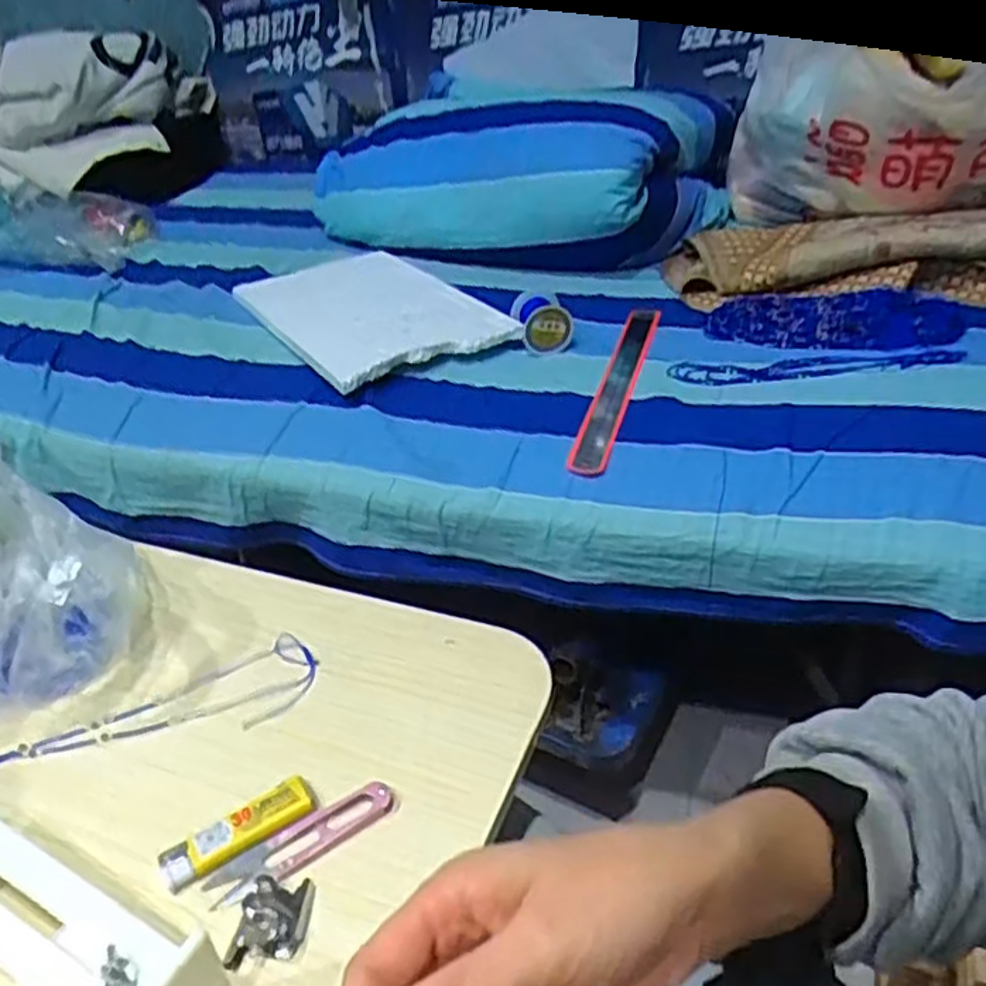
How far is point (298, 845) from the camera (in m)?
0.445
